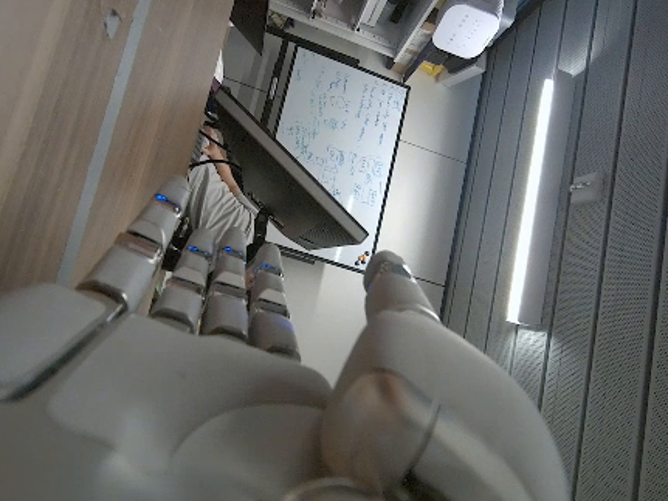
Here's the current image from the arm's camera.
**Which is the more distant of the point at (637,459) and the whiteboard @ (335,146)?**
The whiteboard @ (335,146)

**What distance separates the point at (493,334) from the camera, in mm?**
Roughly 1998 mm

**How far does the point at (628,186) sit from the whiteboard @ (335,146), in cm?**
Roughly 136.9 cm

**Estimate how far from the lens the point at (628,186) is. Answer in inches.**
Roughly 61.3 in

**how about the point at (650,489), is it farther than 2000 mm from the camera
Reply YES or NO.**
NO

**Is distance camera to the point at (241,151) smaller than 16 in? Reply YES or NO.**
NO

